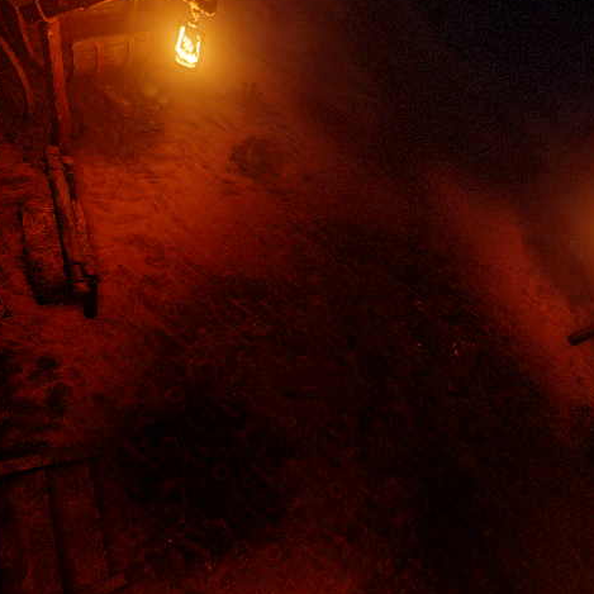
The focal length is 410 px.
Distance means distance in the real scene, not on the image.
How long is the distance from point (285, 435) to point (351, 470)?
3.13ft

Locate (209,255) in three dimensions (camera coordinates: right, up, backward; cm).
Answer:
(-123, 60, -594)

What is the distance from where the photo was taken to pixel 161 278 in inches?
216

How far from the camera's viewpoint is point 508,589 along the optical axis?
16.4 feet

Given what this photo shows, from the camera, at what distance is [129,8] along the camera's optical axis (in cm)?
577

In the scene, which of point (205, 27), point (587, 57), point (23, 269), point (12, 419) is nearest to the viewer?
point (12, 419)

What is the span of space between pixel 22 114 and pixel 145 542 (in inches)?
219

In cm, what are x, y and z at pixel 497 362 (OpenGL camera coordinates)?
(361, -118, -703)

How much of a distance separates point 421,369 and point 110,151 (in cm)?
579

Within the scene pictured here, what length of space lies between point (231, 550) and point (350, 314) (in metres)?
3.50

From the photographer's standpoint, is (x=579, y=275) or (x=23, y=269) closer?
(x=23, y=269)

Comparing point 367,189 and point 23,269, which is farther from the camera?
point 367,189

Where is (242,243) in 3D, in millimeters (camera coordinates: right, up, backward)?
(-810, 816, -6284)

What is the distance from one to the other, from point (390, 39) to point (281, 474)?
13471 mm

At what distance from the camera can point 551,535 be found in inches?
221

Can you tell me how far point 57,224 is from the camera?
4.42 metres

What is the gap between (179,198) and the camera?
20.6 ft

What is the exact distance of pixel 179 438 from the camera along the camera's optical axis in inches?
180

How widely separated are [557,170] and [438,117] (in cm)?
483

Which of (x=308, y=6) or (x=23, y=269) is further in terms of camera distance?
(x=308, y=6)

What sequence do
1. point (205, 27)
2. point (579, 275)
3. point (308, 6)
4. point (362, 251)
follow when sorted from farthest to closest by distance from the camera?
point (308, 6) → point (579, 275) → point (205, 27) → point (362, 251)

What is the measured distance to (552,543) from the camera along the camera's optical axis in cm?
555

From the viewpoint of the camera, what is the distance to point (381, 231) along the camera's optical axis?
25.3 feet
